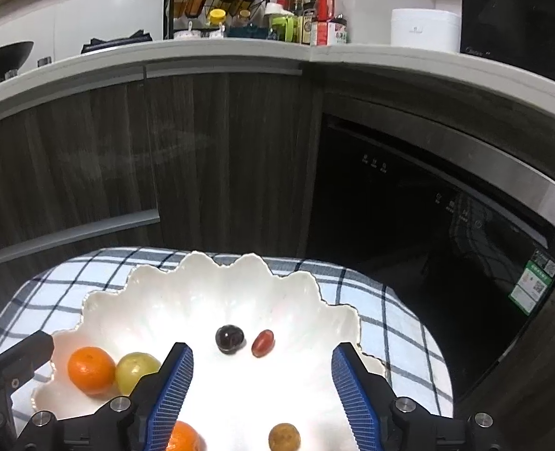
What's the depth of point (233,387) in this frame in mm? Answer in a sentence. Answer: The camera is separated from point (233,387) by 236 mm.
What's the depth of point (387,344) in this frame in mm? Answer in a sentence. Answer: The camera is separated from point (387,344) by 287 mm.
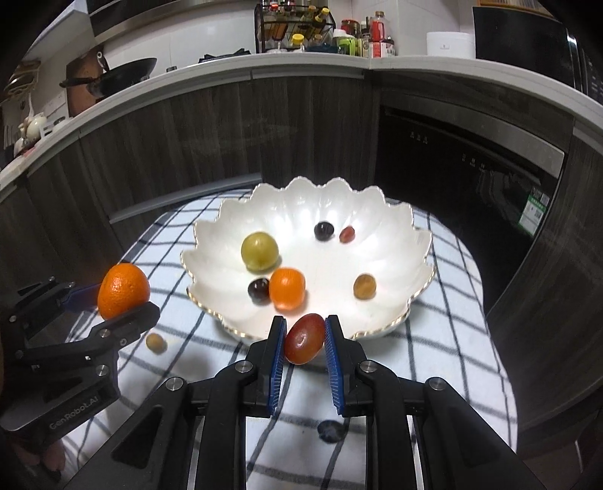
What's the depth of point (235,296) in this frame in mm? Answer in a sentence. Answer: The camera is separated from point (235,296) by 260 mm.
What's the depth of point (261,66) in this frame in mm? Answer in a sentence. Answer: The camera is separated from point (261,66) by 477 mm.
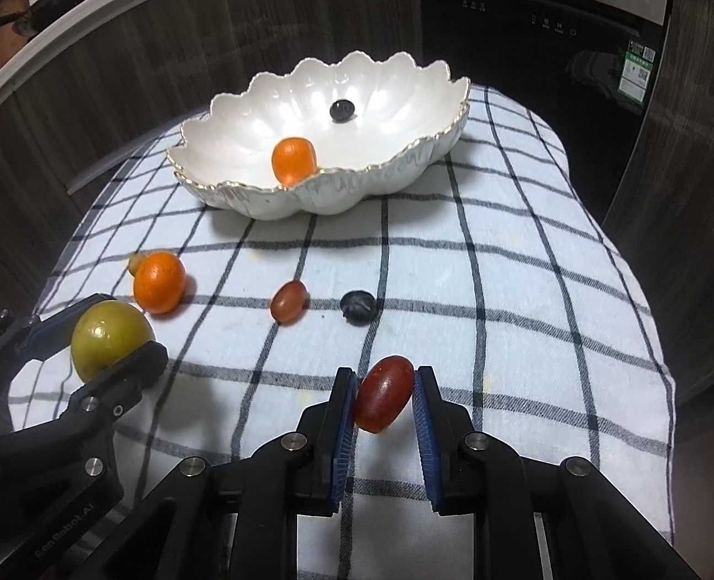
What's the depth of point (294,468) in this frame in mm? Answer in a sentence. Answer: The camera is separated from point (294,468) by 73 mm.
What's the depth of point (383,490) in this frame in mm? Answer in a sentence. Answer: The camera is separated from point (383,490) by 142 mm.
